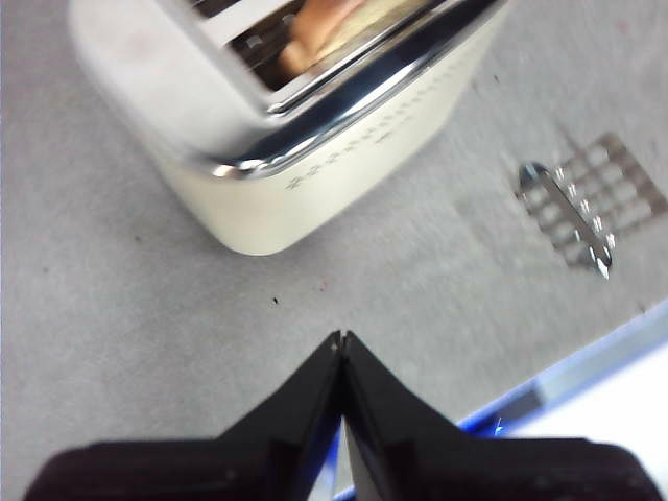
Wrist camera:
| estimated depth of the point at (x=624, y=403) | 16 in |
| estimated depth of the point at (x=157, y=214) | 15 in |
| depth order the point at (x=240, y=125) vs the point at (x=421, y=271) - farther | The point at (x=421, y=271) |
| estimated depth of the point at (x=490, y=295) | 16 in |
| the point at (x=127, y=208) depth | 15 in |
